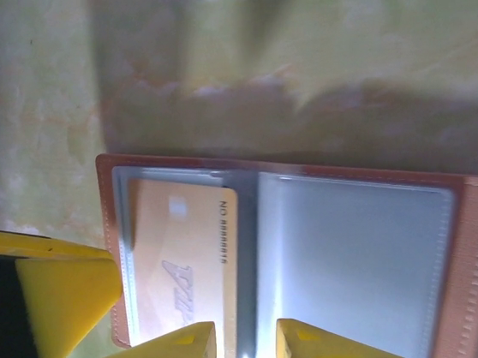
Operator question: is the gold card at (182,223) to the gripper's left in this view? Yes.
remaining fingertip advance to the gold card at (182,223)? 5.1 cm.
